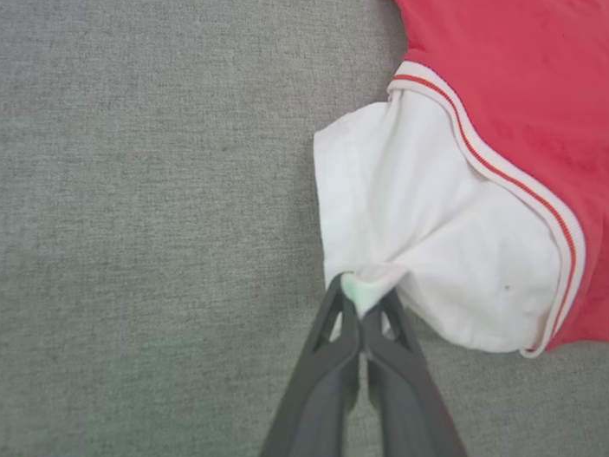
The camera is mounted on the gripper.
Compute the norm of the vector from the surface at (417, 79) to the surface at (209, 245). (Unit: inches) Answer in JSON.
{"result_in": 4.2}
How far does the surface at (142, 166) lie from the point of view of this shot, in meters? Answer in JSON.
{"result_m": 0.171}
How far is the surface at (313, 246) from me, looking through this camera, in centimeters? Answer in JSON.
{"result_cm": 16.8}
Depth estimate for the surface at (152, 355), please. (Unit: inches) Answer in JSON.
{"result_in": 5.9}
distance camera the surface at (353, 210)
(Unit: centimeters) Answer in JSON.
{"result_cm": 14.7}
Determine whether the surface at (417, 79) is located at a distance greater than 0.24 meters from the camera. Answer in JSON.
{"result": false}
